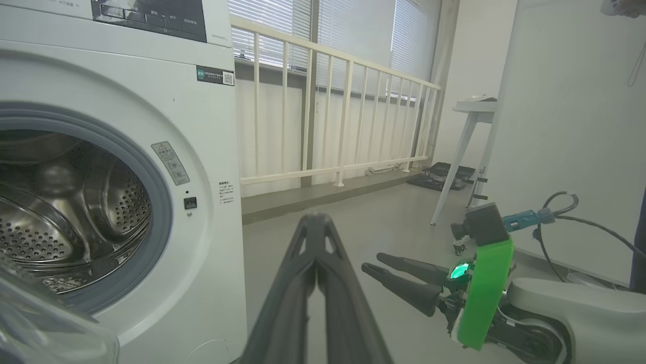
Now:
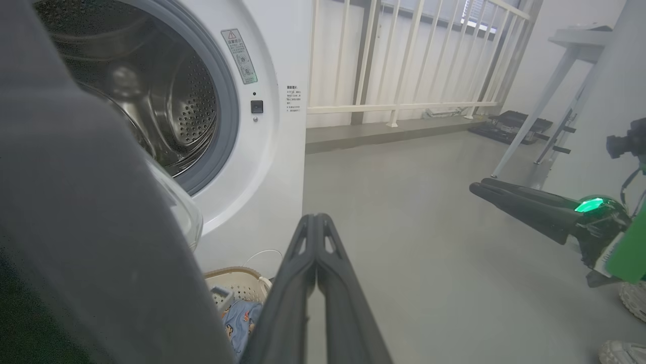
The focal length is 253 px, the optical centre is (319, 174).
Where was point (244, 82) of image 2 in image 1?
[176, 183]
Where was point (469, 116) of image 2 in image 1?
[406, 170]
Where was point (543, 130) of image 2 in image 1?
[468, 176]
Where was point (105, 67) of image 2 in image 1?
[35, 168]
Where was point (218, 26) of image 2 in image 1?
[148, 141]
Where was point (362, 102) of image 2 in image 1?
[309, 167]
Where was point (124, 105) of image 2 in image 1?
[54, 202]
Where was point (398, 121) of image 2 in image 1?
[344, 180]
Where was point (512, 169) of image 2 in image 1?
[448, 216]
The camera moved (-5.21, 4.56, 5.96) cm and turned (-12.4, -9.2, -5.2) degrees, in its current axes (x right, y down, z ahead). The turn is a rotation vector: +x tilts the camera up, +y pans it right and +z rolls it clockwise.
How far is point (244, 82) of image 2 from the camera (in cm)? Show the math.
Same point in image 1: (176, 183)
Lens distortion: small
With the camera's turn undone = (176, 183) rotated by (12.4, 9.2, 5.2) degrees = (226, 118)
Parallax in y = 118 - 82 = 36 px
Pixels from centre = 118 - 174 = -56 px
Depth = (focal length × move down - pixels from centre × move ahead) / parallax = (253 × 4.56 - (-56) × 5.96) / 36 = (1153.68 - (-333.76)) / 36 = 1487.44 / 36 = 41.3 cm
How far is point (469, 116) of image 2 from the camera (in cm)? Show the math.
Same point in image 1: (406, 170)
Lens distortion: small
With the camera's turn undone = (406, 170) rotated by (12.4, 9.2, 5.2) degrees = (460, 123)
Parallax in x = 460 - 469 = -9 px, too small to triangulate
Estimated depth ≈ 199.5 cm
